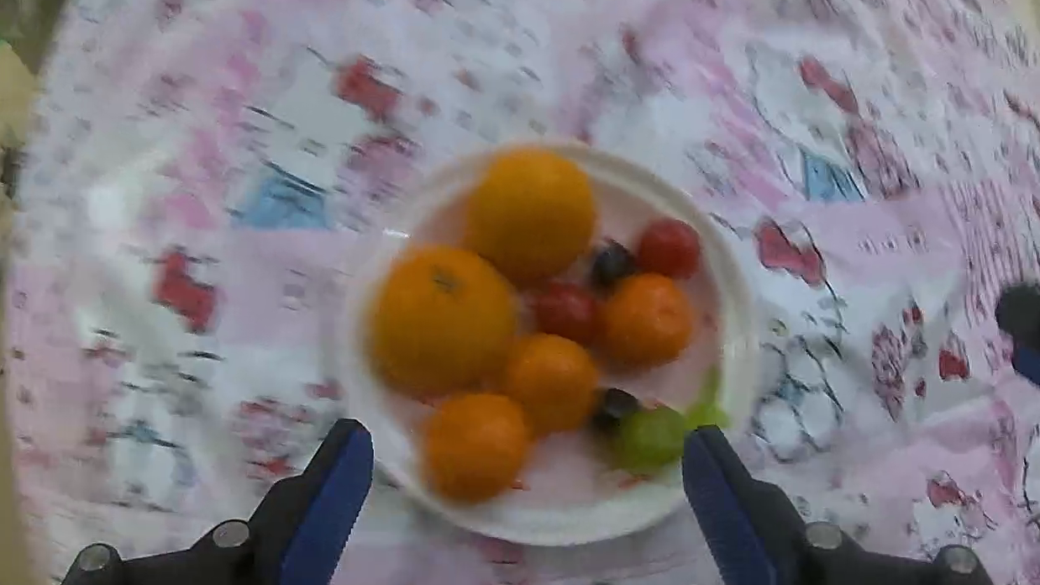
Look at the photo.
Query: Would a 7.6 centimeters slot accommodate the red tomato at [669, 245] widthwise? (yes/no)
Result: yes
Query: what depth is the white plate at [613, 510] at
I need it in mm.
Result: Depth: 201 millimeters.
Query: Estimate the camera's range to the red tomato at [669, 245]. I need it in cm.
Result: Approximately 23.8 centimeters.
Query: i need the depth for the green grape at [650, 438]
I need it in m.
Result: It's about 0.204 meters away.
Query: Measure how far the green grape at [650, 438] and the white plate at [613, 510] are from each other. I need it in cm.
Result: Estimated: 3.4 centimeters.
